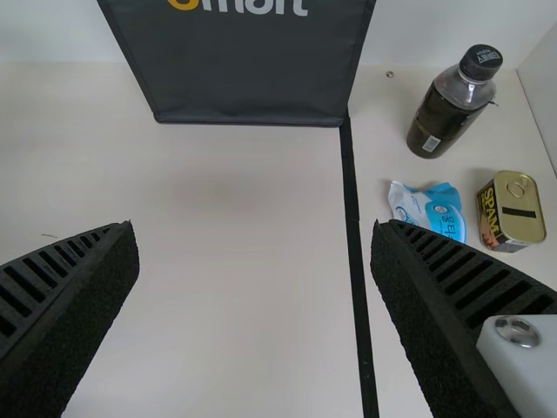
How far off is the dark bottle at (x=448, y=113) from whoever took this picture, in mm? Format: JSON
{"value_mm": 422}
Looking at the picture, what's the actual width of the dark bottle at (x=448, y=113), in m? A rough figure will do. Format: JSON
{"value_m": 0.07}
